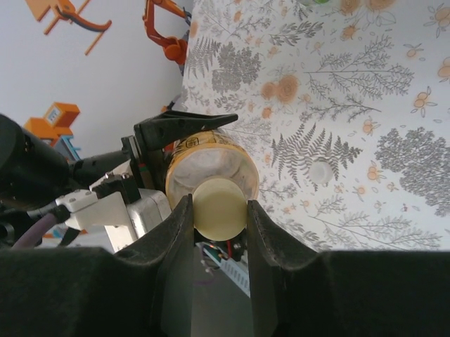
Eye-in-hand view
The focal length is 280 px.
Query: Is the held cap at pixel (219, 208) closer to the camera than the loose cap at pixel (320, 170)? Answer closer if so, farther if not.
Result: closer
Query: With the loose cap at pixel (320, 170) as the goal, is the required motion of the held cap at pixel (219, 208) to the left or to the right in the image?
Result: right
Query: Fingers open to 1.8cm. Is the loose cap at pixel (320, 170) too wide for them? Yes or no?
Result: yes
